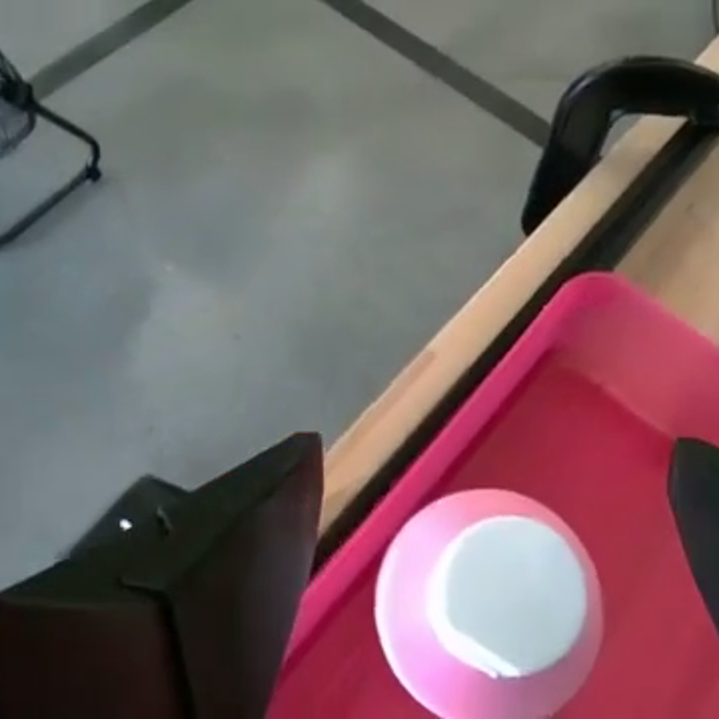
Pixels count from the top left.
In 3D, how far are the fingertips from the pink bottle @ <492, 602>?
2.1 cm.
